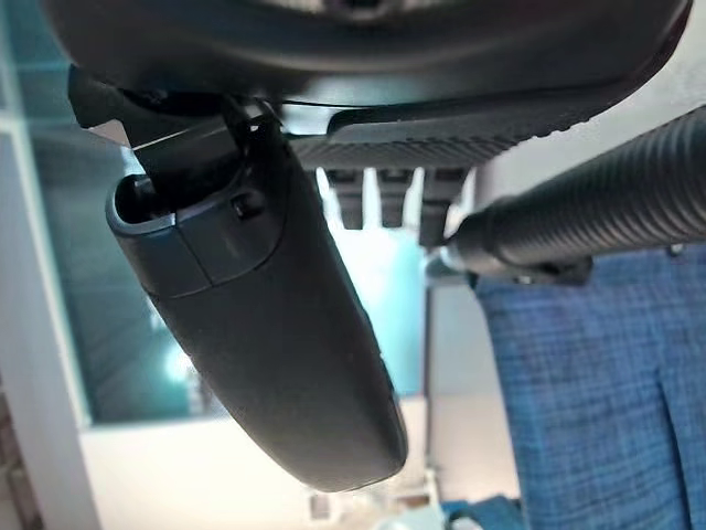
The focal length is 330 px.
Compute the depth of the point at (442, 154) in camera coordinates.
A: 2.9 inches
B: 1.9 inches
A: 2.9 inches

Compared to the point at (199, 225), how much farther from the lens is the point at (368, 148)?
0.9 inches

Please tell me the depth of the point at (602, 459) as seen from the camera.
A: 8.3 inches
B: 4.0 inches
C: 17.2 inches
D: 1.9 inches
A: 8.3 inches

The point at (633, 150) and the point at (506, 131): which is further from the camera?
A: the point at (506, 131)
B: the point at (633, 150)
B: the point at (633, 150)

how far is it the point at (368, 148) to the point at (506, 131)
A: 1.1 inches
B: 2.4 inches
A: 1.1 inches

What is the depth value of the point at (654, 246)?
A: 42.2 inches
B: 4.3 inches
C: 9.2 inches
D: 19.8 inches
B: 4.3 inches

